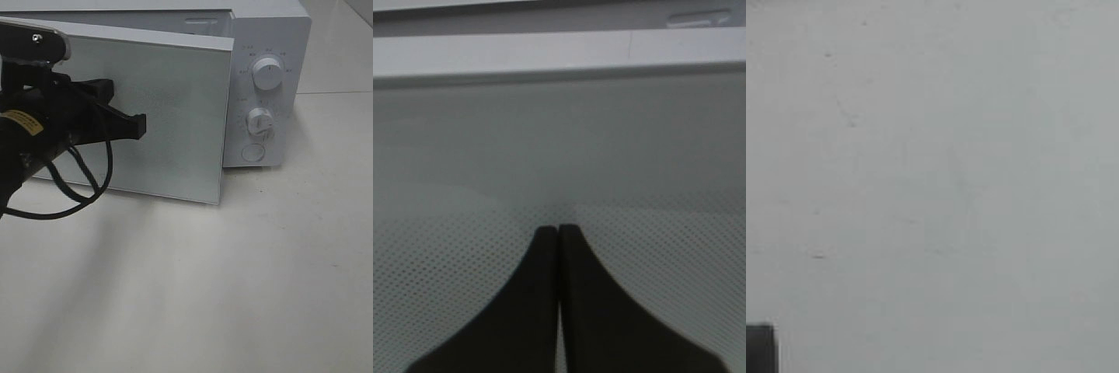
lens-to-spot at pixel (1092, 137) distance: 17 inches
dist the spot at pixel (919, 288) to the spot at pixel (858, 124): 4 inches
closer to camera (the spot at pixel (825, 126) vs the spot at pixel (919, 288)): The spot at pixel (919, 288)
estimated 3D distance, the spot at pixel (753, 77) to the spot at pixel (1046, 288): 8 inches
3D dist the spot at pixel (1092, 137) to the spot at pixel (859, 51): 5 inches
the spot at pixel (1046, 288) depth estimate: 15 inches
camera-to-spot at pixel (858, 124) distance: 18 inches
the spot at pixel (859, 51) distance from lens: 19 inches
